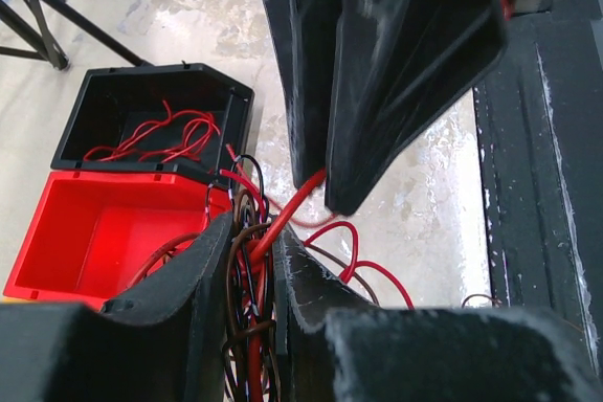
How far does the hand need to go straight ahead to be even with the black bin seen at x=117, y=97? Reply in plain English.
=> To be level with the black bin seen at x=117, y=97, the gripper must still advance 289 mm.
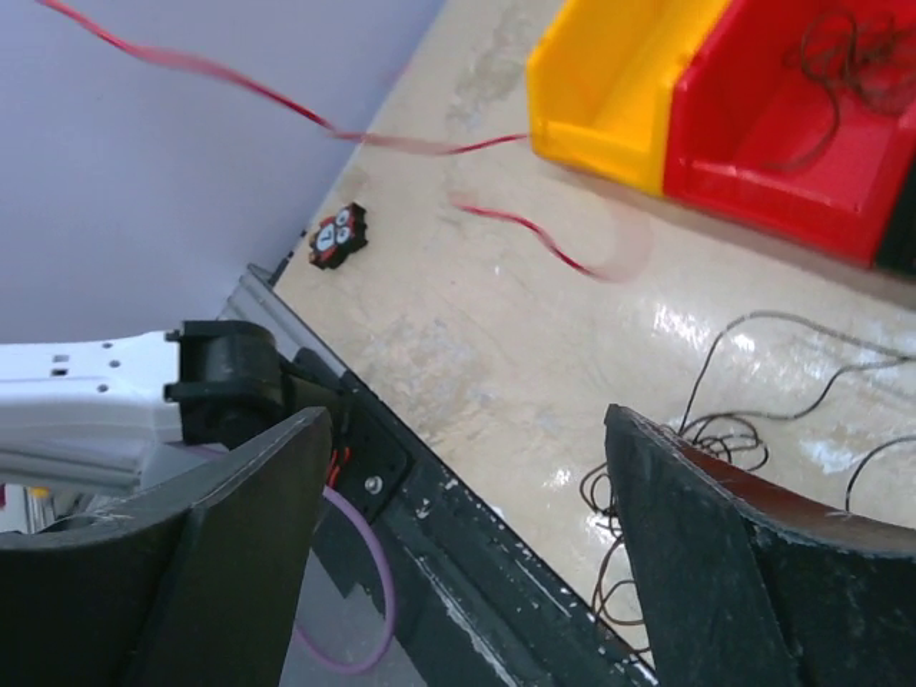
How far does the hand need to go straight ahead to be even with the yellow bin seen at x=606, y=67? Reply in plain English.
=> To be level with the yellow bin seen at x=606, y=67, the gripper must still advance 345 mm.
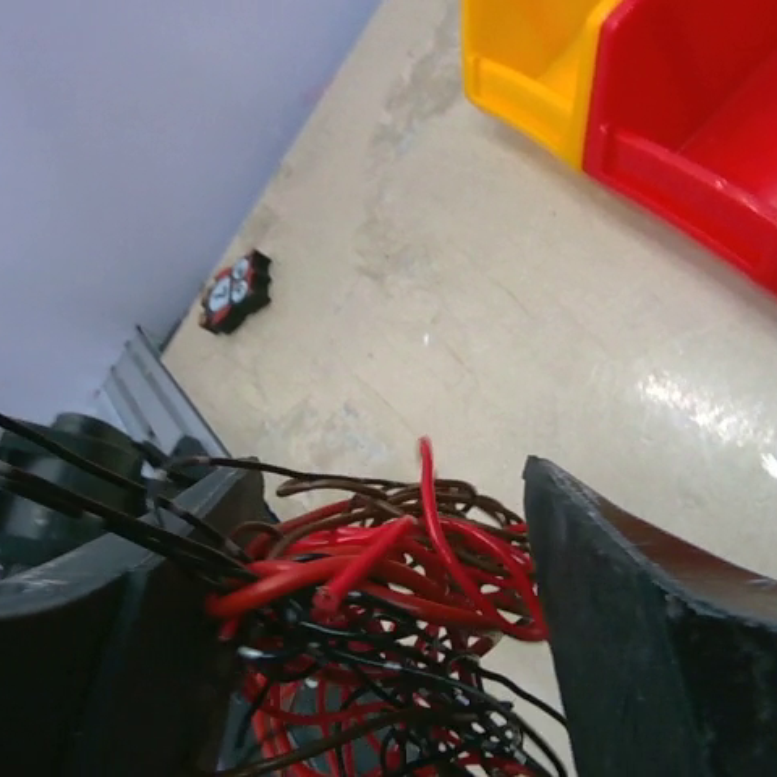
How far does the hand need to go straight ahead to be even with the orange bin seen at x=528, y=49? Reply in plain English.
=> To be level with the orange bin seen at x=528, y=49, the gripper must still advance 306 mm.
